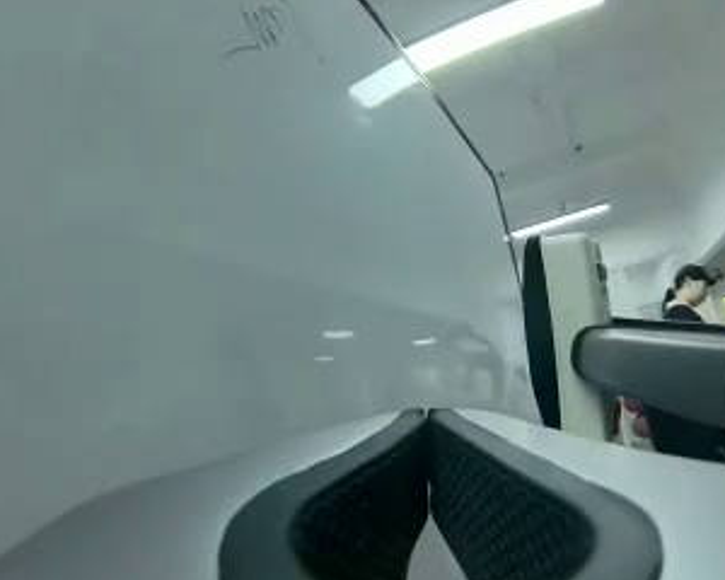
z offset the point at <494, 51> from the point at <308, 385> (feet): 7.3
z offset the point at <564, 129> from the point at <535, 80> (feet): 2.3
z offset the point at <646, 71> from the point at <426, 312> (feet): 7.0
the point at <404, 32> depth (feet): 7.4
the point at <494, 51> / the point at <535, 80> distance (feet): 2.0
